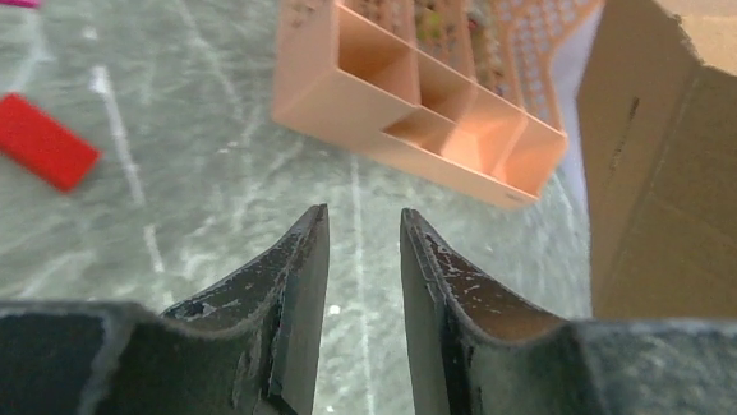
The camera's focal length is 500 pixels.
**Question:** Panning which way, left or right, would bring the larger carton at (678, 98) through the centre of the view before it exits?
**Answer:** right

**Question:** Is the gripper's left side, from the camera's view, the side facing the red block at (14, 127)?
**Answer:** yes

